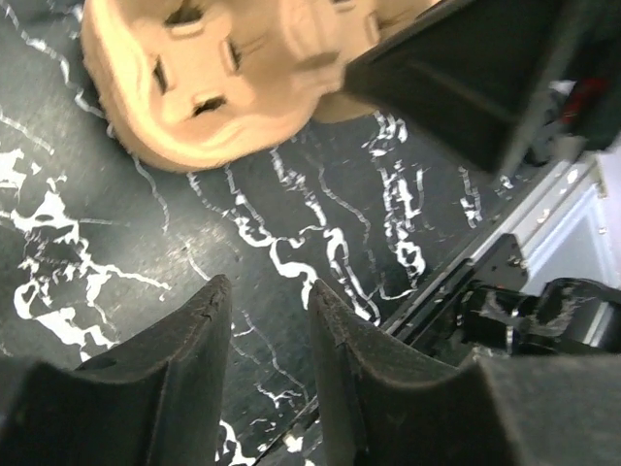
(1) The spot at pixel column 279, row 327 or the spot at pixel column 131, row 22: which one is nearer the camera?
Solution: the spot at pixel column 131, row 22
(2) For this image, determine the depth of the spot at pixel column 191, row 46.
Solution: 22.8 cm
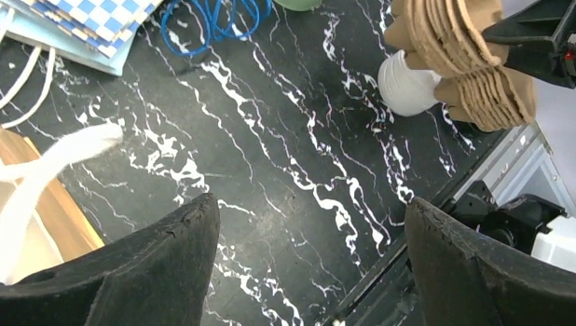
(3) The spot at pixel column 341, row 213 or the spot at pixel column 186, row 235: which one is nearer the camera?
Solution: the spot at pixel column 186, row 235
(4) For this image, determine the depth of the spot at pixel column 51, row 283.
Solution: 7.1 cm
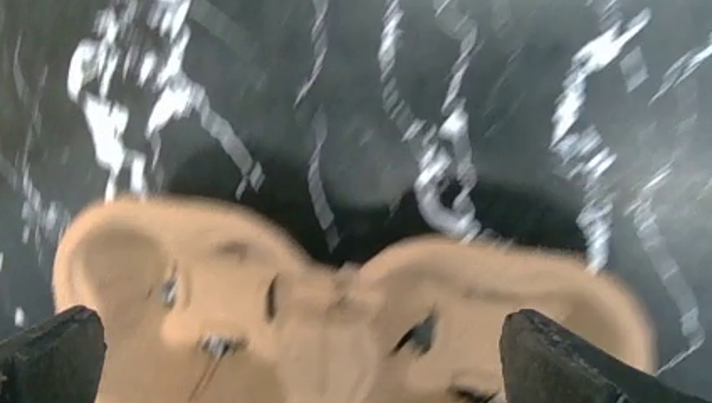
(5) For this image, determine the depth of the spot at pixel column 356, row 245.
Solution: 29.1 cm
